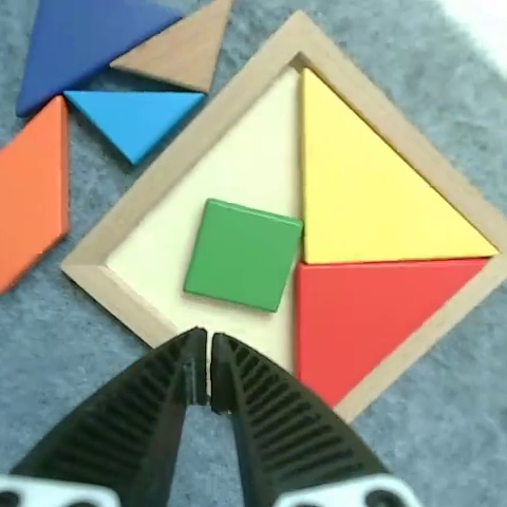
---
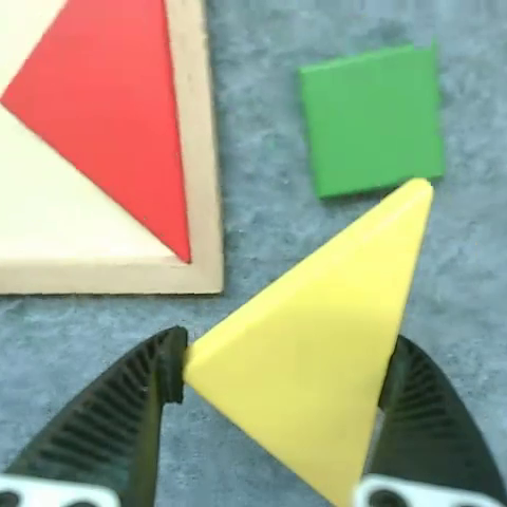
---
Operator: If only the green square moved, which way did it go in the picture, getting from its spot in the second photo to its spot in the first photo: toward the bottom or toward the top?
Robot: toward the bottom
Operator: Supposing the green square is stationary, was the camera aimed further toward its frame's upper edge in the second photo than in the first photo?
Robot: no
